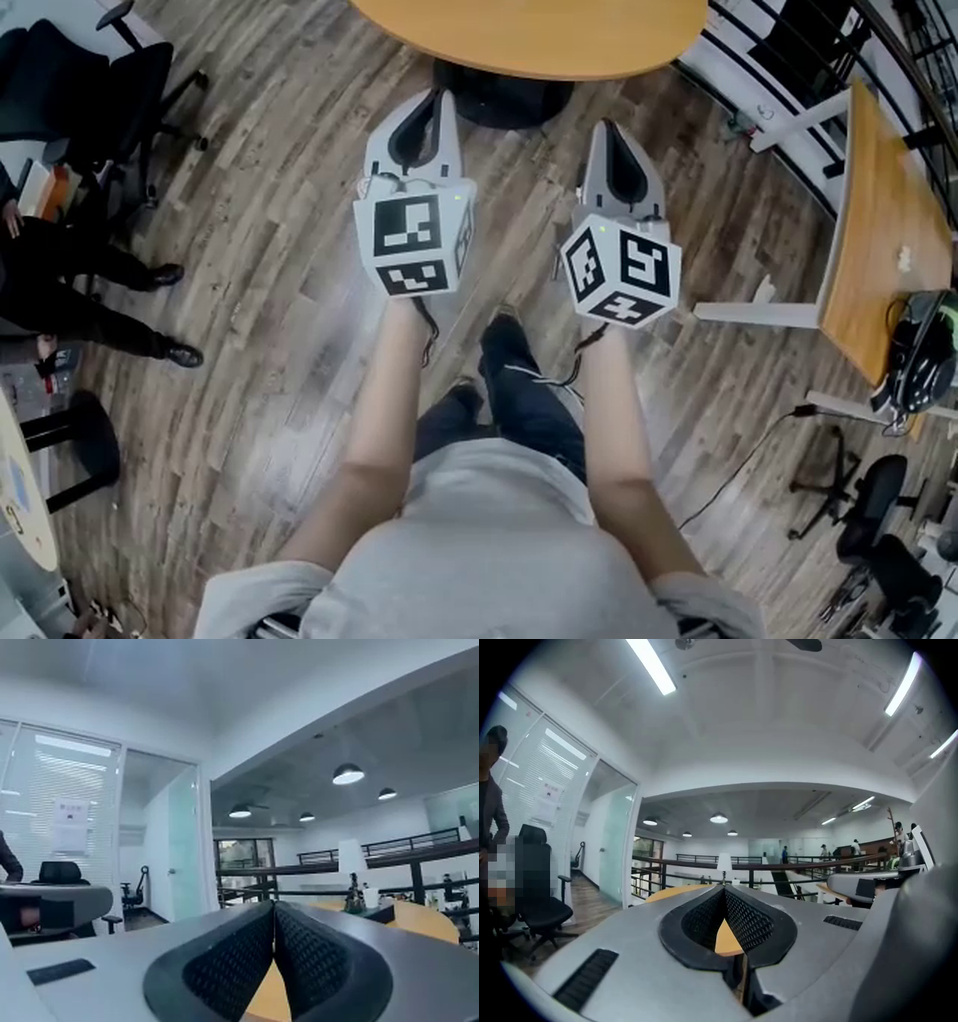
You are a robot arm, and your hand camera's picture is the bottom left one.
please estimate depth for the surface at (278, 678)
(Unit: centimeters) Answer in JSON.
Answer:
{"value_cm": 180.1}
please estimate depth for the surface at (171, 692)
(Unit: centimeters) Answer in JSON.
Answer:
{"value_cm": 231.8}
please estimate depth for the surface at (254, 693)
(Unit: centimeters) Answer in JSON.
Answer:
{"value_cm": 210.0}
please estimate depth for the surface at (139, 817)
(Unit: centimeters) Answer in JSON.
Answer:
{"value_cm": 480.8}
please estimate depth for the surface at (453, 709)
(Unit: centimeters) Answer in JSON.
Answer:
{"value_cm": 232.5}
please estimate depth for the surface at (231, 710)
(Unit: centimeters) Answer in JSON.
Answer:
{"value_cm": 245.1}
